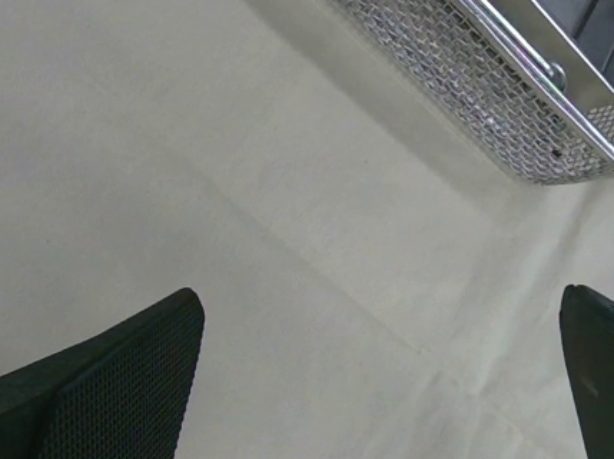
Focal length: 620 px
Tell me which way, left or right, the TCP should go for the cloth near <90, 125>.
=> left
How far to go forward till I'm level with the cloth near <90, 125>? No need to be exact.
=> around 9 cm
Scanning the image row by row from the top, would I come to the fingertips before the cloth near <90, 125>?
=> no
